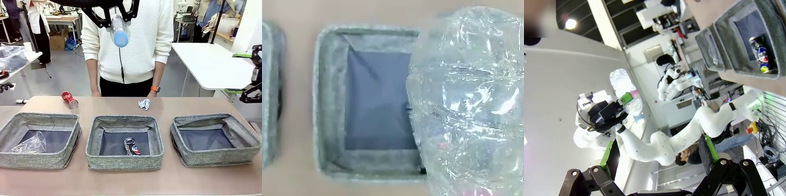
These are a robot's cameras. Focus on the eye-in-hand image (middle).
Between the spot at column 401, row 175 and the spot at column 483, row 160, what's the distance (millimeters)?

465 millimeters

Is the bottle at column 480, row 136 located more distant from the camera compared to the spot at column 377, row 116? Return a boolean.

false

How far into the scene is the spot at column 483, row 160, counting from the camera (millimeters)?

101 millimeters

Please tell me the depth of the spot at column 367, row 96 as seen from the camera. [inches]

23.1 inches

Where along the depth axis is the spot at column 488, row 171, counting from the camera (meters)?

0.101 meters

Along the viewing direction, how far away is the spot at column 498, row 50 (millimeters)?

101 millimeters

